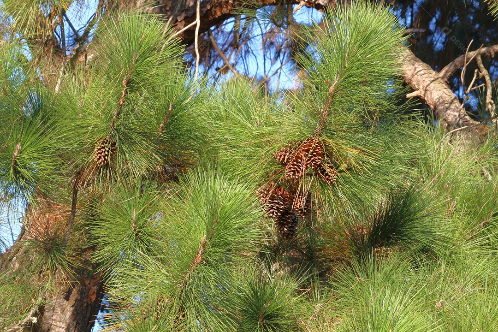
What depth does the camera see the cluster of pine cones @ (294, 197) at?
approx. 1.70m

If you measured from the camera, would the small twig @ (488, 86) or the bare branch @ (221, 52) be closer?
the small twig

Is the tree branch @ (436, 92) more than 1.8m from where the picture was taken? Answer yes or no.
yes

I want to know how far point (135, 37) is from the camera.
approx. 1.64m

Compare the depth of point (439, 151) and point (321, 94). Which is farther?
point (439, 151)

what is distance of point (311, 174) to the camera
approx. 1.65m

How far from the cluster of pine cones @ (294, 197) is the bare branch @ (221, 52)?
approx. 1.40m

